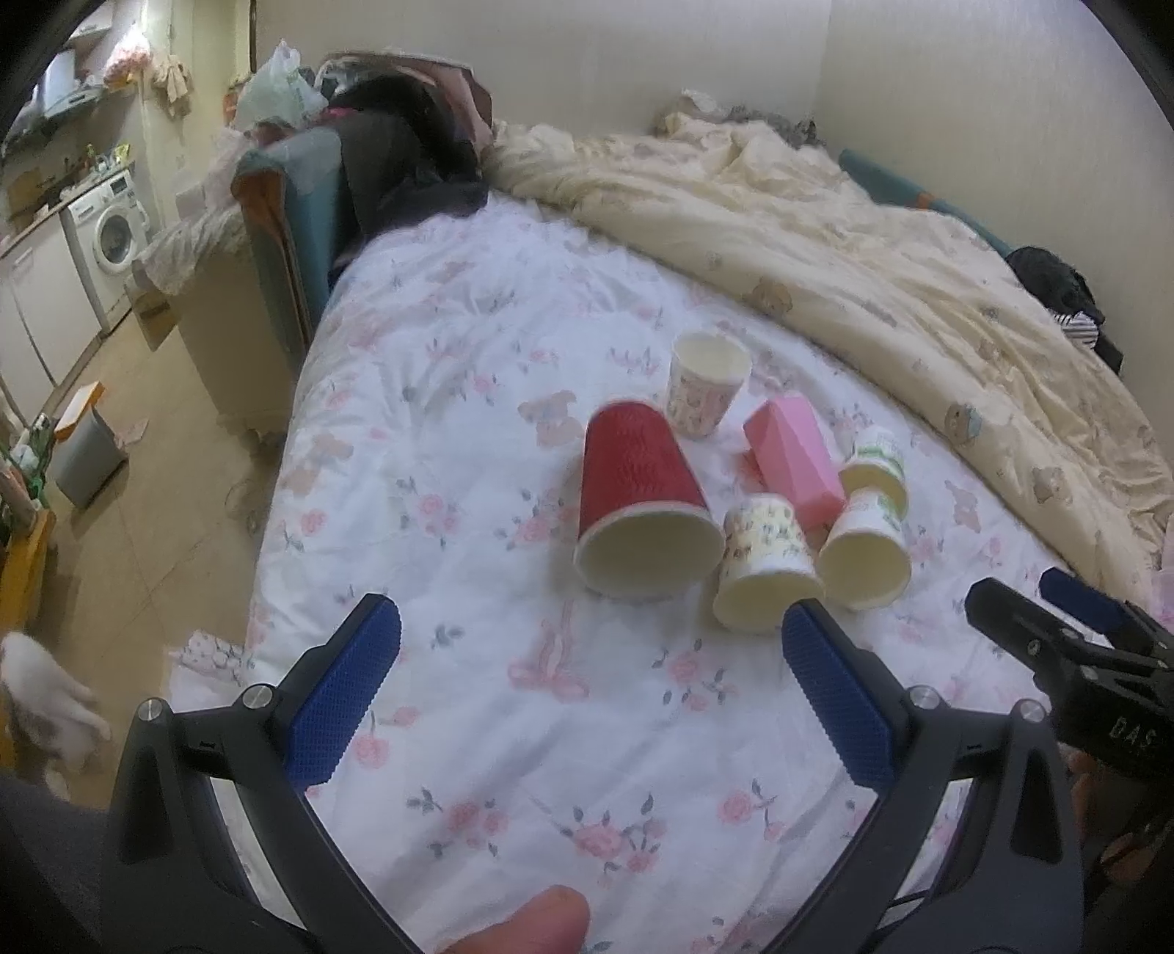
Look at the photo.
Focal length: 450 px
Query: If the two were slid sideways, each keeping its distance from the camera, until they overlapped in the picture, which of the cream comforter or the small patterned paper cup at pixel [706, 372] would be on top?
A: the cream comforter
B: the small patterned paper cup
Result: B
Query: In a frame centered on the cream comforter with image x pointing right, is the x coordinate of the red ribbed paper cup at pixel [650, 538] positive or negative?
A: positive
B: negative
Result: B
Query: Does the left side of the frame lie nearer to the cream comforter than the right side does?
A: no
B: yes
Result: A
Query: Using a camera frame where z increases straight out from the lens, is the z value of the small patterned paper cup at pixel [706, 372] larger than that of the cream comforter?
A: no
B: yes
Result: A
